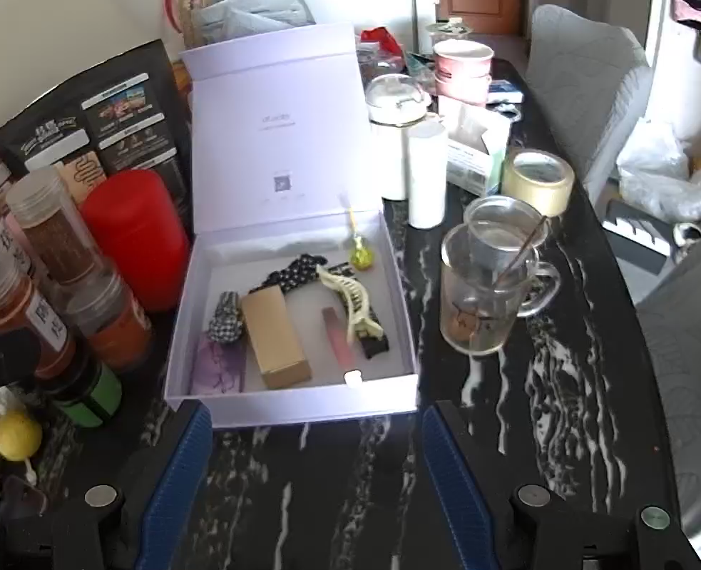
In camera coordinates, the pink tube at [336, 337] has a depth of 0.406 m.
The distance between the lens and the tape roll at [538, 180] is 0.585 m.
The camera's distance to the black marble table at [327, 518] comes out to 0.328 m.
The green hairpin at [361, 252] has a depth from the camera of 0.497 m.
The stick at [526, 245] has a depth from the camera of 0.374 m.
